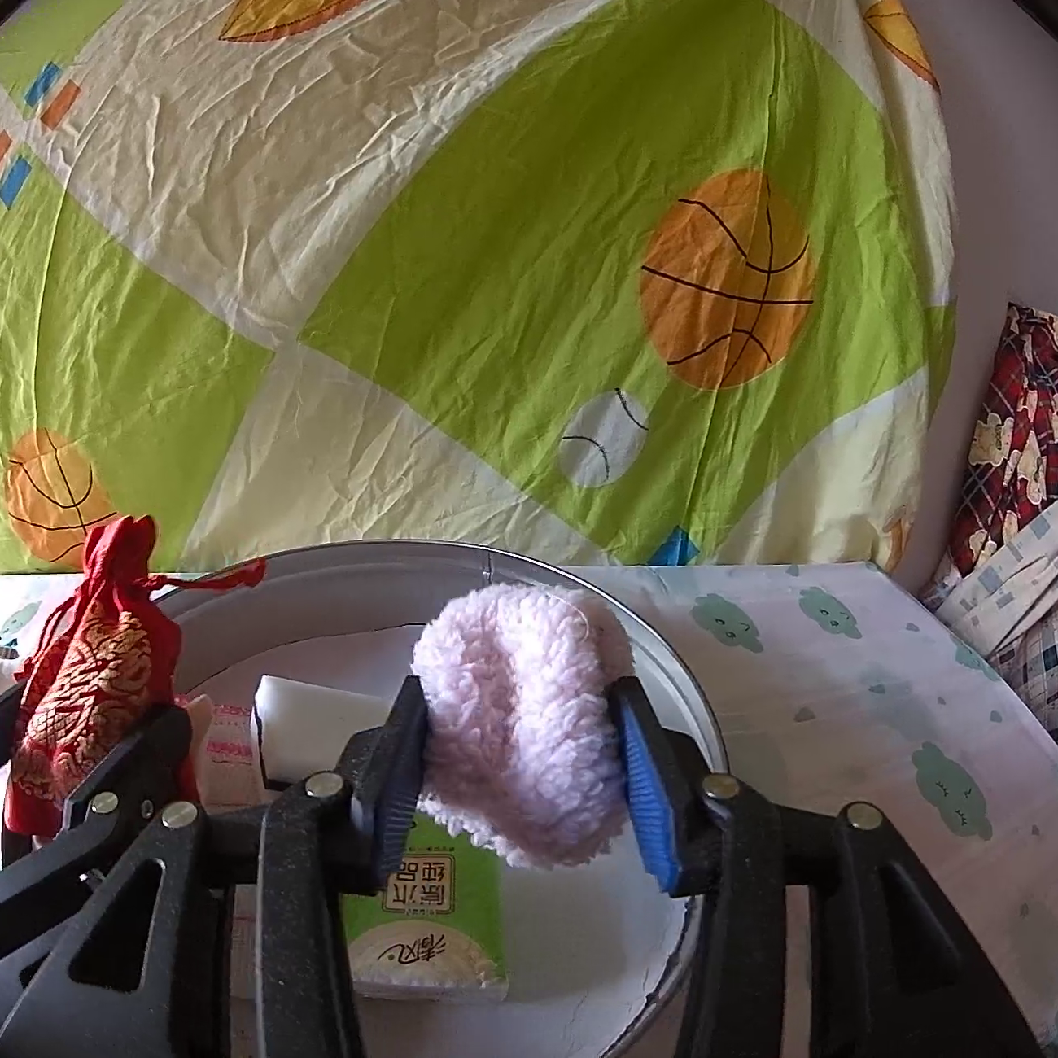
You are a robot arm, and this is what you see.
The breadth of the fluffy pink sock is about 41 millimetres.
